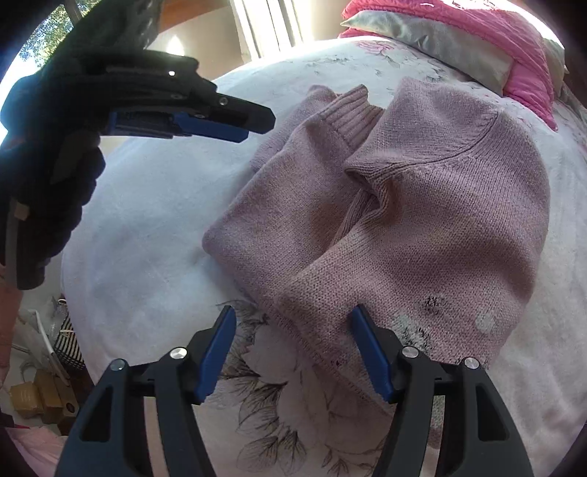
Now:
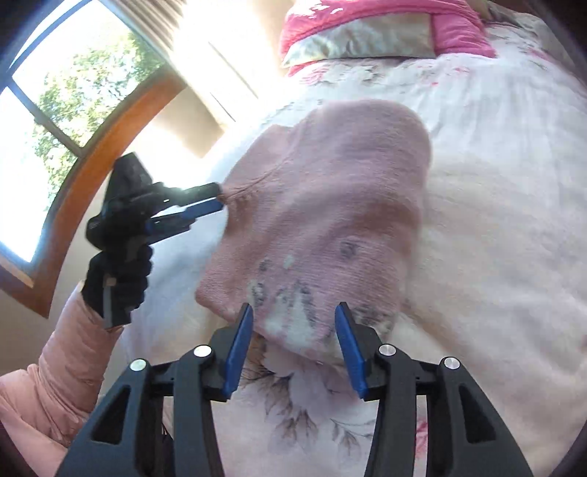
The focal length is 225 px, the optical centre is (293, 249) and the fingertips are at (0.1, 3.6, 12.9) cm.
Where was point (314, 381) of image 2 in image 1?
[313, 398]
